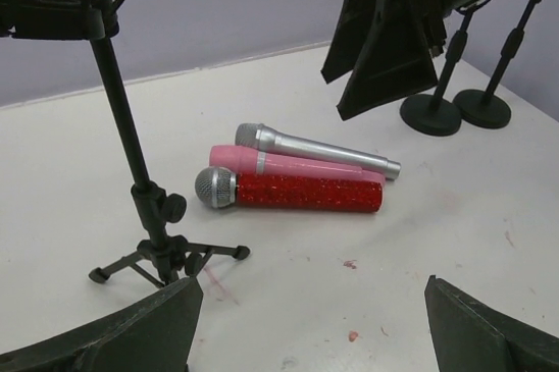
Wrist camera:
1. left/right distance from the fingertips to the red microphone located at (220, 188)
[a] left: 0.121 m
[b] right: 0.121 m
a
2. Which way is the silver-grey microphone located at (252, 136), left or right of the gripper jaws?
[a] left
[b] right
a
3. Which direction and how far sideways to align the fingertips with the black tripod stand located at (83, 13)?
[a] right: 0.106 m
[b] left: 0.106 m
b
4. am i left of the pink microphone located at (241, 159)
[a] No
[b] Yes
a
